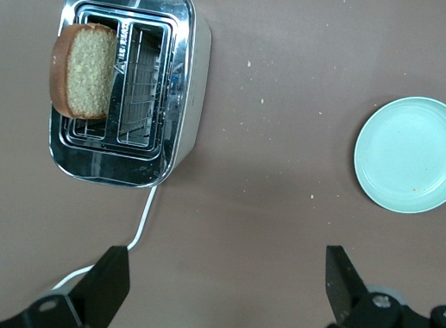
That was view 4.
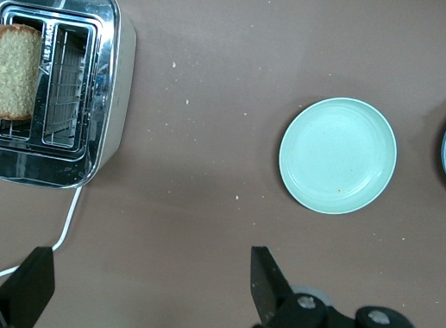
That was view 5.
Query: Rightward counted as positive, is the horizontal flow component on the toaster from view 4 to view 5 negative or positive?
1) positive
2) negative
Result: 2
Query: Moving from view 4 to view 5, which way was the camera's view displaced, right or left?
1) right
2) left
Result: 1
